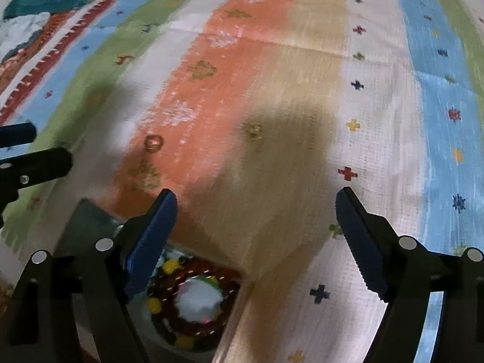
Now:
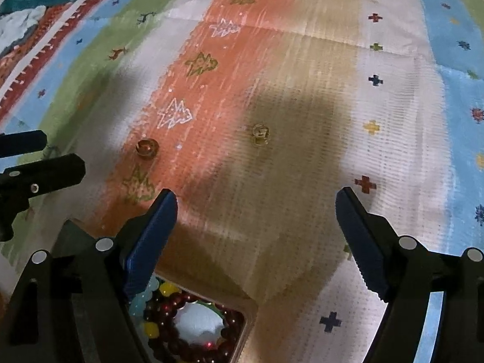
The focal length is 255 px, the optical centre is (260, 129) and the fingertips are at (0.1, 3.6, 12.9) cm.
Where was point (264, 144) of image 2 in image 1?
[258, 139]
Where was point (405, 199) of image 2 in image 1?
[385, 186]
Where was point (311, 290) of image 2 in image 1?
[301, 265]
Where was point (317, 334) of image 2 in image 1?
[308, 305]
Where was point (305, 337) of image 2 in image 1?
[296, 308]
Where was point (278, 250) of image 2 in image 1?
[270, 230]
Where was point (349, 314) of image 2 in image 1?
[337, 287]
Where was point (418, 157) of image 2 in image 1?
[397, 151]
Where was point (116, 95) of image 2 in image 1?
[123, 97]
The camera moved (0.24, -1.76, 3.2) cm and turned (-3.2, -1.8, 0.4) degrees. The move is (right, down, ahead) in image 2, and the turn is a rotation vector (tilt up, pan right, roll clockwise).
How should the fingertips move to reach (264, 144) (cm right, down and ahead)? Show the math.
Match in image 1: (258, 139)
Lens distortion: small
Without the rotation = (258, 139) rotated by (3.2, 1.8, -0.4) degrees = (266, 125)
Parallax in y = 125 - 144 = -19 px
Pixels from centre = 125 - 129 = -4 px
Depth = (focal length · move down - pixels from centre · move ahead) / parallax = (255 · (-1.76) - (-4) · 3.2) / (-19) = (-448.8 - (-12.8)) / (-19) = -436 / (-19) = 22.9 cm
Right of the camera = (x - centre x) · depth / focal length = (264 - 260) · 22.9 / 255 = 0.4 cm
Down from the camera = (y - centre y) · depth / focal length = (144 - 129) · 22.9 / 255 = 1.3 cm
Offset = (right, down, depth) - fingertips = (0.4, 1.3, 22.9) - (0.1, 3.6, 12.9) = (0.3, -2.3, 10.0) cm
Would the fingertips close on that exact spot? no
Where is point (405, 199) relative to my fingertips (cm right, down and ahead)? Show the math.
Match in image 1: (385, 186)
Lens distortion: too large to triangulate
Depth by eye ≈ 18.6 cm
Right of the camera ≈ 12.4 cm
Down from the camera ≈ 5.9 cm
Offset = (right, down, depth) - fingertips = (12.4, 5.9, 18.6) - (0.1, 3.6, 12.9) = (12.3, 2.3, 5.7) cm
Would the fingertips close on that exact spot? no
